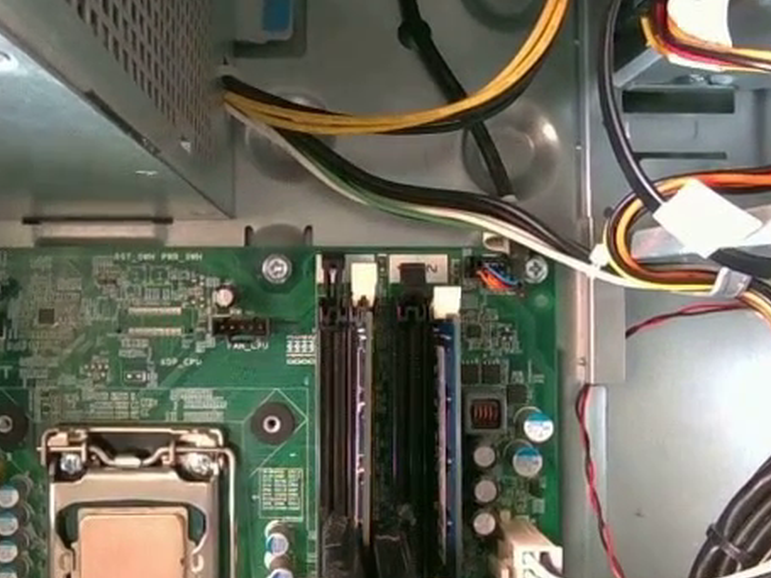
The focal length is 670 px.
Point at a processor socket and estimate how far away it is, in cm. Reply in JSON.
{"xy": [131, 560], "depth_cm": 18.1}
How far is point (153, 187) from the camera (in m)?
0.138
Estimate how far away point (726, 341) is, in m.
0.203
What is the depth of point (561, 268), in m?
0.195
